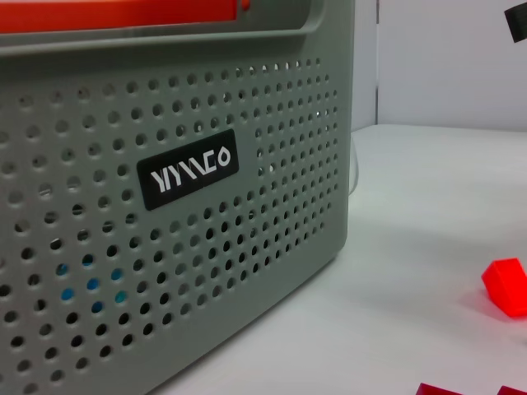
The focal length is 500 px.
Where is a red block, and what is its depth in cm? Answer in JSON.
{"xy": [507, 284], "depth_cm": 28.7}
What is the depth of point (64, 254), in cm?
18.6
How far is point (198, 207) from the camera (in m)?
0.231
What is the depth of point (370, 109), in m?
0.863
